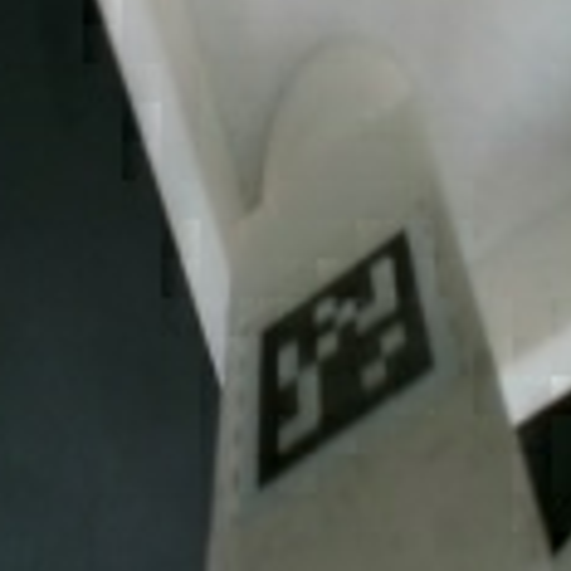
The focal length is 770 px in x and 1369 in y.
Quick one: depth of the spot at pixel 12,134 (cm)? 15.3
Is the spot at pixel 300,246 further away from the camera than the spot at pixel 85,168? No.
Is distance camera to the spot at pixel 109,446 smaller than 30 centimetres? Yes.
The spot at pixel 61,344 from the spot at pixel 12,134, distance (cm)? 2.6
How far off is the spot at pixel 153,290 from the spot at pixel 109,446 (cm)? 2.4
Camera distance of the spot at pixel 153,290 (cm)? 16.0
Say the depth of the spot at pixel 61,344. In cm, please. 16.3
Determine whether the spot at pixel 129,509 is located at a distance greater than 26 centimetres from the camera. No.
